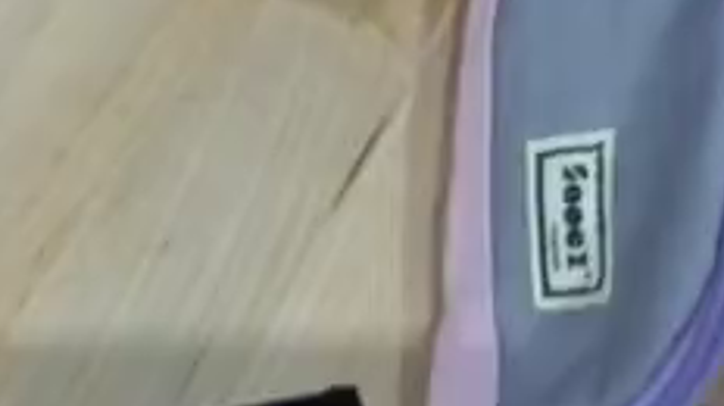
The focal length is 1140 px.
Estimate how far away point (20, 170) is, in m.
0.299
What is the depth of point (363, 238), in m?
0.309
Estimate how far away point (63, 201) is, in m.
0.299
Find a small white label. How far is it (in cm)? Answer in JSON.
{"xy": [566, 157], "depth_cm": 26.1}
